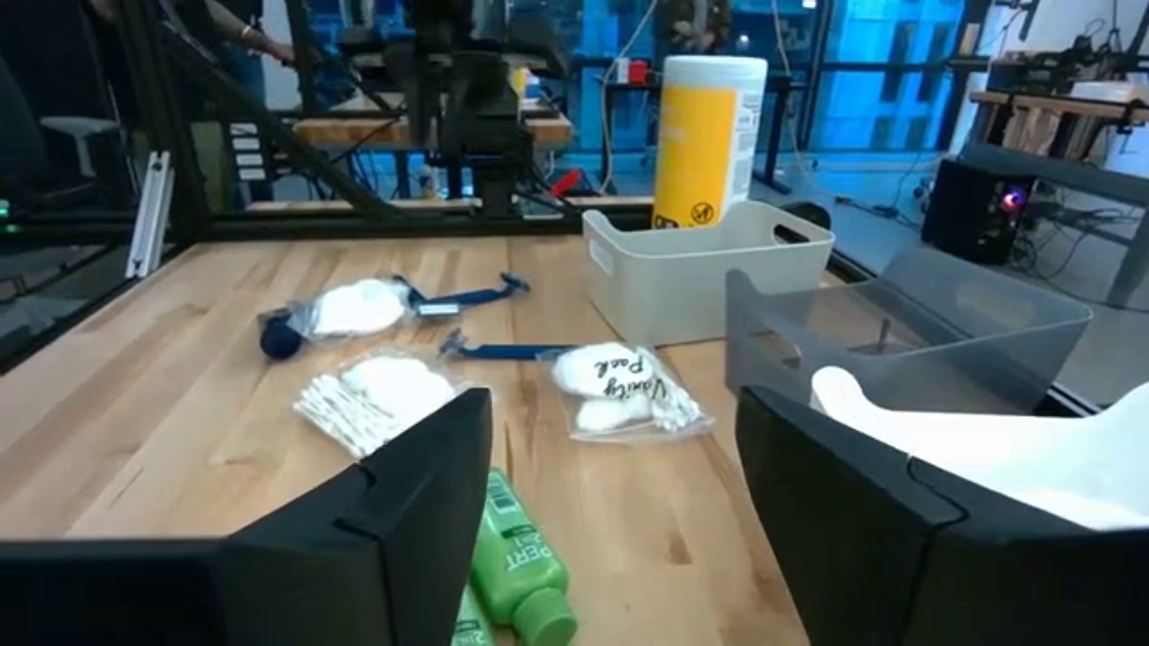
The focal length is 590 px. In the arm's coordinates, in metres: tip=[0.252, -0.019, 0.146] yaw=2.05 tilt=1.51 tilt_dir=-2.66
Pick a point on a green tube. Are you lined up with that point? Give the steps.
Green tube: at (521, 580)
Going straight down, the gripper lands: below the picture
Gap right in the picture ≈ -0.034 m
Gap up in the picture ≈ 0.085 m
Picture right, in the arm's axes = (cos(yaw), sin(yaw)) = (cos(2.05), sin(2.05)) = (-0.461, 0.887)
Picture up, in the arm's axes = (-sin(yaw), cos(yaw)) = (-0.887, -0.461)
Move = gap right × picture right + gap up × picture up = -0.034 × (-0.461, 0.887) + 0.085 × (-0.887, -0.461) = (-0.060, -0.069) m
Target = tip + move = (0.252, -0.019) + (-0.060, -0.069) = (0.192, -0.088) m
Length of the move = √((-0.060)² + (-0.069)²) = 0.091 m
Lined up (within 0.02 m)? 0.091 ≥ 0.02, so no
